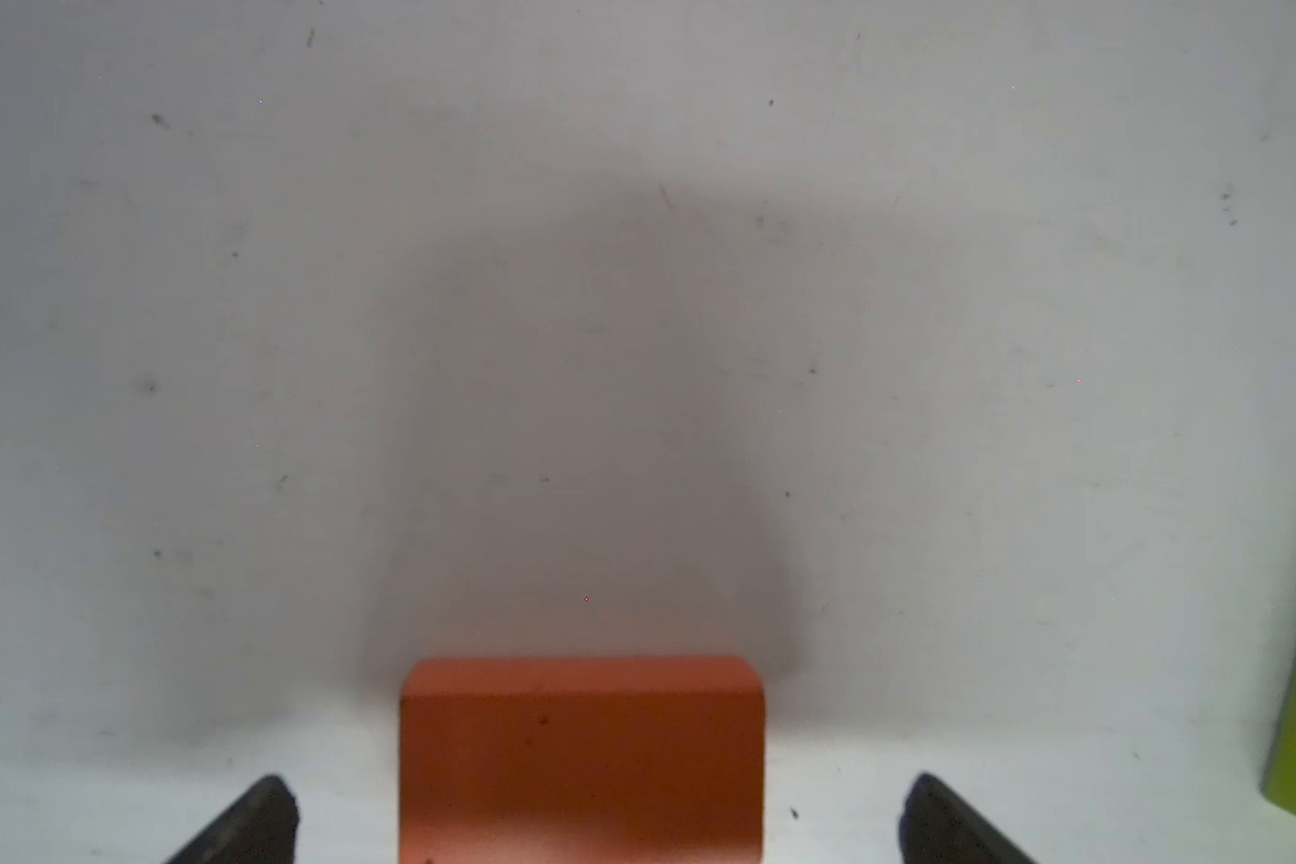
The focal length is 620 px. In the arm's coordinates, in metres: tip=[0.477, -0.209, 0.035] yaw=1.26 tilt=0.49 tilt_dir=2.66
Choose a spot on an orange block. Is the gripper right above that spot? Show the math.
Orange block: pixel (580, 766)
Spot straight below the gripper: (590, 786)
Error right in the image: about -0.002 m
Error up in the image: about 0.004 m
Image right, in the arm's axes = (cos(yaw), sin(yaw)) = (cos(1.26), sin(1.26)) = (0.306, 0.952)
Image up, in the arm's axes = (-sin(yaw), cos(yaw)) = (-0.952, 0.306)
Move = error right * image right + error up * image up = -0.002 * (0.306, 0.952) + 0.004 * (-0.952, 0.306) = (-0.004, -0.001) m
New position = tip + move = (0.477, -0.209) + (-0.004, -0.001) = (0.473, -0.210) m
Distance to move = sqrt((-0.004)^2 + (-0.001)^2) = 0.004 m
Lined up (within 0.02 m)? 0.004 < 0.02, so yes
